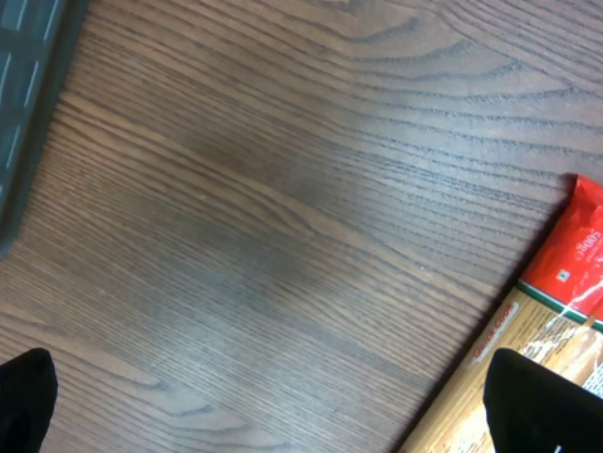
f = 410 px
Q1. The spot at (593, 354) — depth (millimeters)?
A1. about 247 mm

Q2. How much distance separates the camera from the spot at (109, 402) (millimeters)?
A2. about 294 mm

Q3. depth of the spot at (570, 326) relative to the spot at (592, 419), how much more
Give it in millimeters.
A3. about 176 mm

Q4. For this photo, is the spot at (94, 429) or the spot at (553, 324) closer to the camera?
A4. the spot at (553, 324)

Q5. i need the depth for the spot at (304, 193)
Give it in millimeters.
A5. about 258 mm

